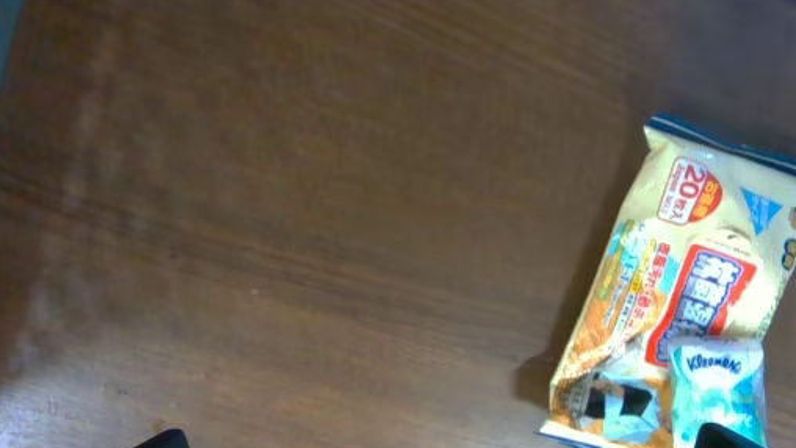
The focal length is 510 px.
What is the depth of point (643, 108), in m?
0.331
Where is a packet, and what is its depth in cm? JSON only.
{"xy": [724, 204], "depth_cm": 31.6}
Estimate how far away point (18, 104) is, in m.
0.281
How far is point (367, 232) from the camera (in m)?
0.319
